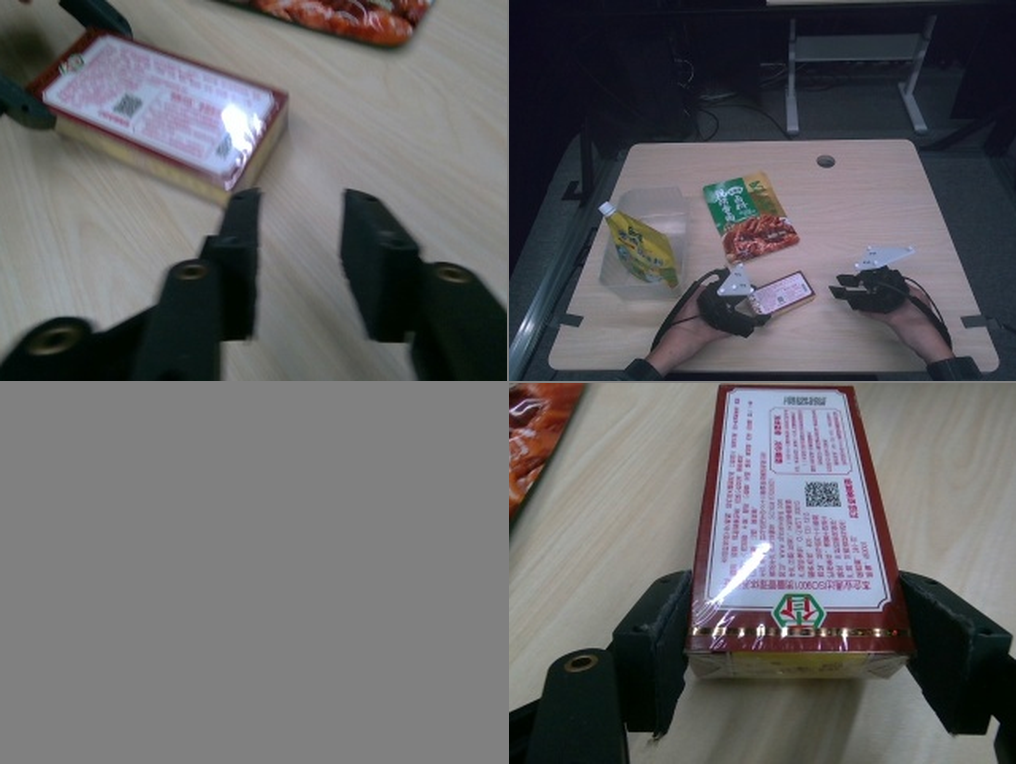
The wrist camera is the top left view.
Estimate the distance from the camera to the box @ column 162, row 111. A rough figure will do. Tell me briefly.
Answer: About 17 cm from the camera.
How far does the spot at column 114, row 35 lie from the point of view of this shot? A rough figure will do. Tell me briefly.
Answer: Maybe 19 cm.
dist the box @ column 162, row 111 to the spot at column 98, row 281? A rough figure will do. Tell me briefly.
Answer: Straight line: 8 cm.
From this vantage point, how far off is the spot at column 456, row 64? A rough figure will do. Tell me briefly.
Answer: I'd estimate 19 cm.
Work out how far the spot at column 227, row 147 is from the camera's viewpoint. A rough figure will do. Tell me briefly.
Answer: Roughly 15 cm.
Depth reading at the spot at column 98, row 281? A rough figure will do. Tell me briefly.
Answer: The spot at column 98, row 281 sits about 16 cm away.
